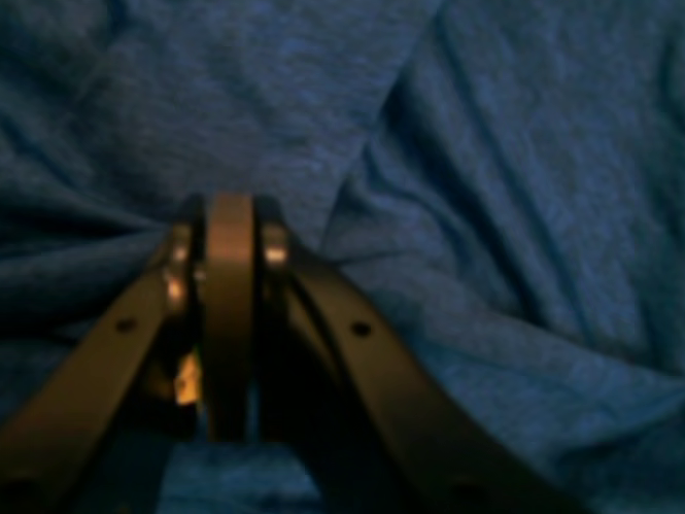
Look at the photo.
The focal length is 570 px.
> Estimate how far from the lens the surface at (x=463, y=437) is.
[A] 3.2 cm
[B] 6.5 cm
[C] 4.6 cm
B
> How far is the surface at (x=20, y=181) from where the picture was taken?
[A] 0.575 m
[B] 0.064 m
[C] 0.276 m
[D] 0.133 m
D
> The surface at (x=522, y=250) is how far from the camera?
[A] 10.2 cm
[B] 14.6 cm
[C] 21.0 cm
B
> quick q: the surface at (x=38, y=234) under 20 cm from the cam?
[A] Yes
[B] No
A
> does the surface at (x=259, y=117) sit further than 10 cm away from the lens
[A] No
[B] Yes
B
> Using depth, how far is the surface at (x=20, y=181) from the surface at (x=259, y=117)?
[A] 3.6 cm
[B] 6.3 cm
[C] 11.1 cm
B
